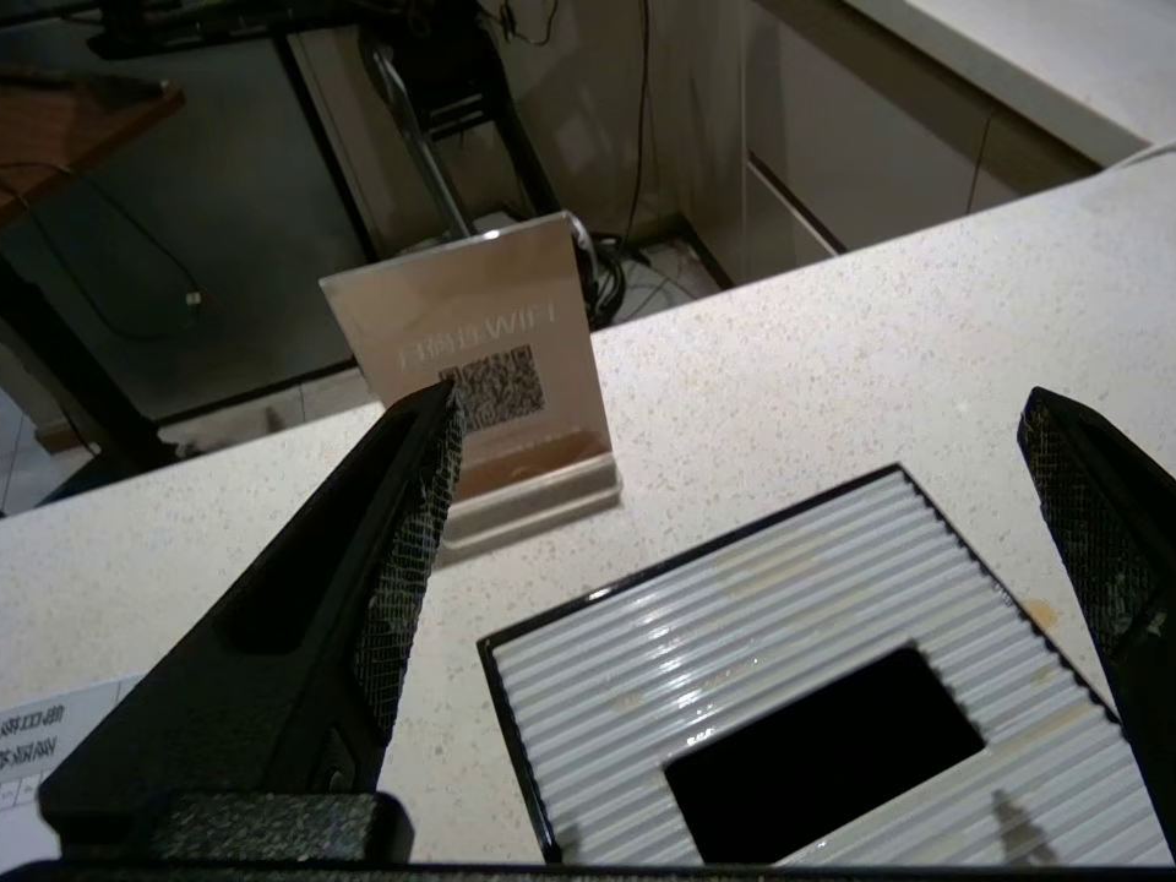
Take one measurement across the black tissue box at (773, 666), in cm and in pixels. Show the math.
Physical size ≈ 14.6 cm
Opposite edges: (484, 668), (1067, 664)
Apparent size = √((1067 − 484)² + (668 − 664)²) = 583 px
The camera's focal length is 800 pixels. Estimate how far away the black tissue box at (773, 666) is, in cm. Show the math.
Distance = focal length × physical size / apparent size = 800 × 14.6 / 583 = 20.0 cm
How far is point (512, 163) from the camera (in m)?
1.447
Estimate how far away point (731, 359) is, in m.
0.490
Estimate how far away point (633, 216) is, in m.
1.819
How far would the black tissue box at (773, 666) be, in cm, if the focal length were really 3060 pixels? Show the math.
Distance = focal length × physical size / apparent size = 3060 × 14.6 / 583 = 76.6 cm
